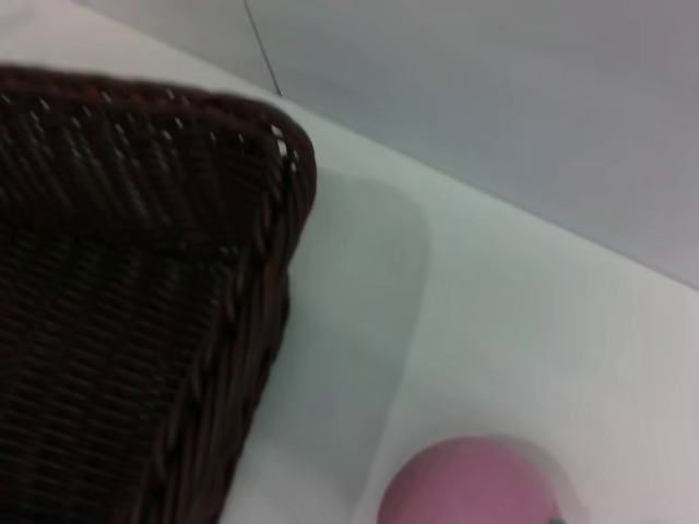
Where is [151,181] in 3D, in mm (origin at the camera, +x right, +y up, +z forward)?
(-92, 37, 296)

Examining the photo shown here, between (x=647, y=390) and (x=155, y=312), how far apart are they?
230 millimetres

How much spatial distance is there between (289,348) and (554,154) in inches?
5.88

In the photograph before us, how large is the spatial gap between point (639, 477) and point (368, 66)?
211mm

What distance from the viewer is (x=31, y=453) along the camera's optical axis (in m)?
0.304

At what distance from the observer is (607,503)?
0.880 feet

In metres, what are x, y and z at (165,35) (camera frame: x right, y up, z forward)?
(-0.115, 0.137, 0.401)

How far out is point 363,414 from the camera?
298 millimetres

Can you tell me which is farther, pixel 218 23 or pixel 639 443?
pixel 218 23

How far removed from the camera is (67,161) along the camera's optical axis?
29.7cm

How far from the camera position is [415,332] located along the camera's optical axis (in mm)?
313

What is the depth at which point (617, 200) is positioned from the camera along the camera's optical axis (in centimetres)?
28.3

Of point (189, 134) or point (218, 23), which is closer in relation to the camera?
point (189, 134)

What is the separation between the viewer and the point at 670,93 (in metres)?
0.220

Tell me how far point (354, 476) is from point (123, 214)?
16.4 centimetres

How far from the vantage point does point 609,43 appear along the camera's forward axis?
8.53 inches

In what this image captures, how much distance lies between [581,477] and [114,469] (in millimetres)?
202

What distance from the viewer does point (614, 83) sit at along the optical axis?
0.754 ft

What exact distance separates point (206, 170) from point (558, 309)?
0.561 feet

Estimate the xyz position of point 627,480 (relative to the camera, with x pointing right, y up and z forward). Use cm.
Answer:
(11.0, -8.8, 27.1)
